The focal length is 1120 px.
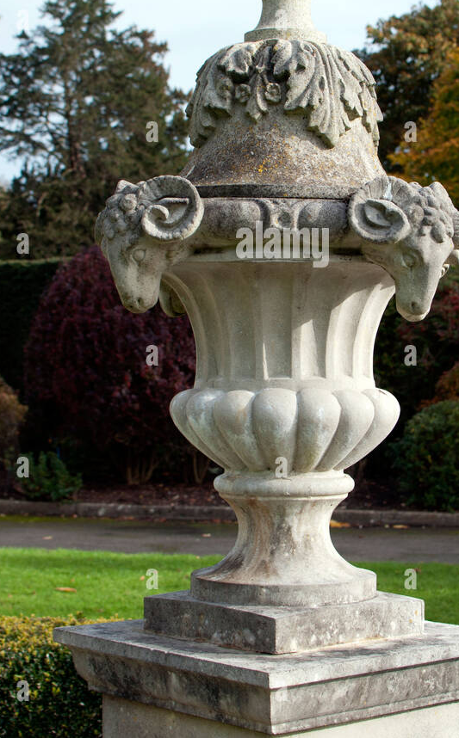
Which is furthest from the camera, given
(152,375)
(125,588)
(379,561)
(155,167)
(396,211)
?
(155,167)

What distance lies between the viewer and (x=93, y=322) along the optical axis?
13.5m

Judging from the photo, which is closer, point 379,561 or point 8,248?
point 379,561

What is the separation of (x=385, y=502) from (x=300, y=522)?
9.83m

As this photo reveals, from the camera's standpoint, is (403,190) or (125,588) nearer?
(403,190)

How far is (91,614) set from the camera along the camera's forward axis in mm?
6626

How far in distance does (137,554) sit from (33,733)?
178 inches

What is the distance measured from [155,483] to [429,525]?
4100mm

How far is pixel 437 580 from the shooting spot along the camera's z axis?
8050 millimetres

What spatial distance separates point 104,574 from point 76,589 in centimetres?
59

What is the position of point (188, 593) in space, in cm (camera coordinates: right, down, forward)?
(-13, 69, 353)

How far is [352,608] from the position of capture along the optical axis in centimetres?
326

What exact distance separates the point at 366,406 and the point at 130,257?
0.81 m

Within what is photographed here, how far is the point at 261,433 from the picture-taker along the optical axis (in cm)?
320

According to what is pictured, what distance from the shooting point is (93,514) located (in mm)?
13300

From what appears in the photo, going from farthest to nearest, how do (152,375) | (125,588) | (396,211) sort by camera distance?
(152,375) → (125,588) → (396,211)

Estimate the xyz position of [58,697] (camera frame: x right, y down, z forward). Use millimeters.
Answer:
(-747, 1432, 5085)

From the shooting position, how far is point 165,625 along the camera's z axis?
347 centimetres

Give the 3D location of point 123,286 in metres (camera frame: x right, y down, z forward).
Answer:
(-0.31, -0.24, 3.25)

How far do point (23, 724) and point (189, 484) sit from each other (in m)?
9.19

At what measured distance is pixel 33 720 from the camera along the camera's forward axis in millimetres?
5134

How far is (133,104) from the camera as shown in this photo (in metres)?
29.4
